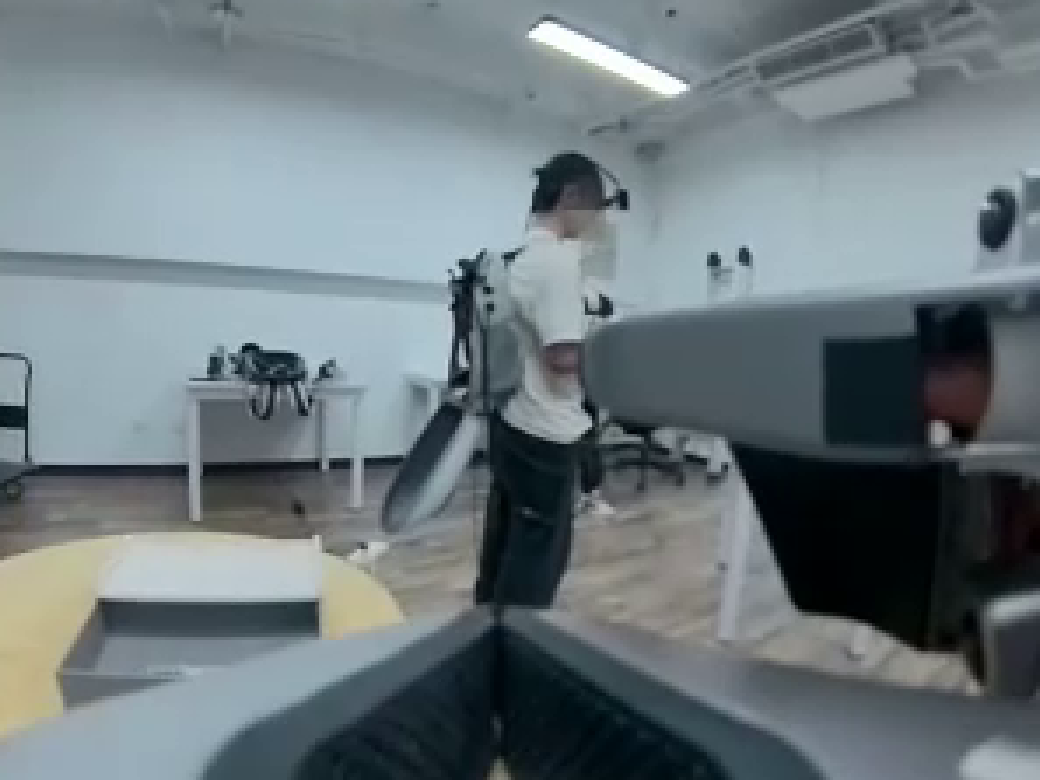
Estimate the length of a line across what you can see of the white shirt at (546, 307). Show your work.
Physical size ≈ 58.1 cm
Endpoints: (546, 229), (546, 438)
Size in pixels = 438 - 229 = 209 px
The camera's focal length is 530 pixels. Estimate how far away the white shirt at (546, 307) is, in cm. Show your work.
Depth = focal length * physical size / size in pixels = 530 * 58.1 / 209 = 147.3 cm
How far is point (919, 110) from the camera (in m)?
2.58
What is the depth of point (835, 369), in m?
0.09
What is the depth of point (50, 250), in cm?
256.8
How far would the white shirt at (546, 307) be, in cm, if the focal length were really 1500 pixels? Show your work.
Depth = focal length * physical size / size in pixels = 1500 * 58.1 / 209 = 417.0 cm
